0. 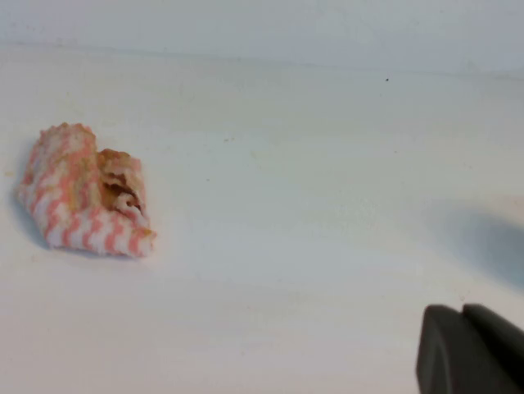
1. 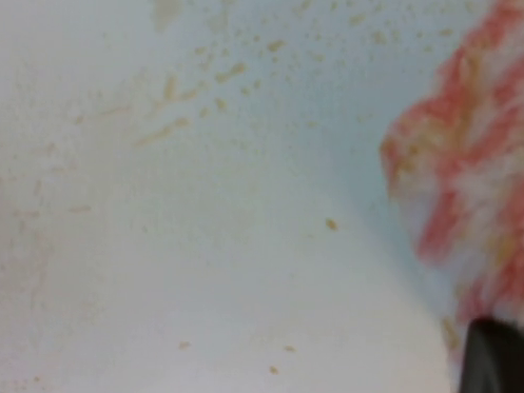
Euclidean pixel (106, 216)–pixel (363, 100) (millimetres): 108
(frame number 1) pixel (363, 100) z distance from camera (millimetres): 189
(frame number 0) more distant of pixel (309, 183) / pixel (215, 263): pixel (309, 183)
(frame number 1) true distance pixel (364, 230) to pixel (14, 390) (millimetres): 159
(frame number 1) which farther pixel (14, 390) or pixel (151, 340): pixel (14, 390)
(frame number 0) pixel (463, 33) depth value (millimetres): 557
